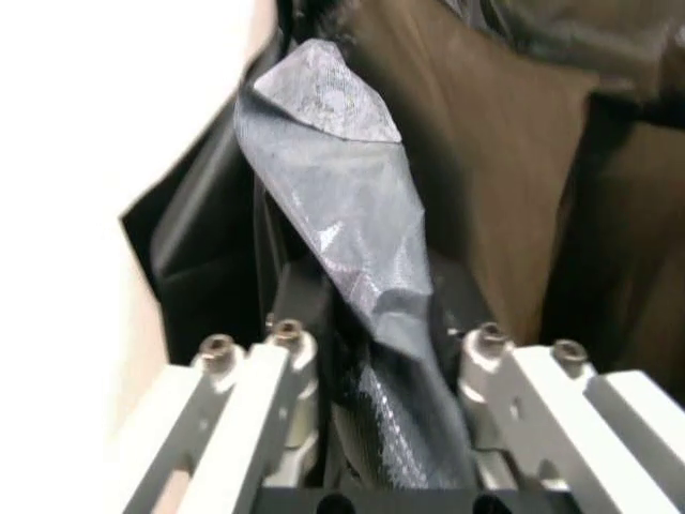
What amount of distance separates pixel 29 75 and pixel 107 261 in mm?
91

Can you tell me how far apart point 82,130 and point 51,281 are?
7.4 cm

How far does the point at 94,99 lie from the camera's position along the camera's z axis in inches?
8.77

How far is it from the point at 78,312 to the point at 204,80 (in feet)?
0.48

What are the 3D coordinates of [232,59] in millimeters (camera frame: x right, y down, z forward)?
(-82, -116, 268)

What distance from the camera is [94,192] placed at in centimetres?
22.5

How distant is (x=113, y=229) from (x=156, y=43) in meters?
0.10

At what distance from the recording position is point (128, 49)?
231 mm

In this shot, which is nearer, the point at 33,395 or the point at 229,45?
the point at 33,395

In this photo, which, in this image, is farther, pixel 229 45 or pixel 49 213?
pixel 229 45

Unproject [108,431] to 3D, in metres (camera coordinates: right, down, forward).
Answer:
(-0.158, 0.088, 0.238)

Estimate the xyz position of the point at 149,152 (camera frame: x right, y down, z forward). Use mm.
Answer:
(-132, -56, 241)

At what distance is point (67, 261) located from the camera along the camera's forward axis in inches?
8.65

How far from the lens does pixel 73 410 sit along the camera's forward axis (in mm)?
226

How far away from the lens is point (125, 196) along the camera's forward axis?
235 millimetres

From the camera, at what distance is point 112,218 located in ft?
0.76

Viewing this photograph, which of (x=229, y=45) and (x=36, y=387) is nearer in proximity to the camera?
(x=36, y=387)

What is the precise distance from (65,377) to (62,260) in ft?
0.18

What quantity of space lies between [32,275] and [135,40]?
0.426 ft

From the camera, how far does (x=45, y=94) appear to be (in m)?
0.21

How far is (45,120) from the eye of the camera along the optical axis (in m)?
0.21
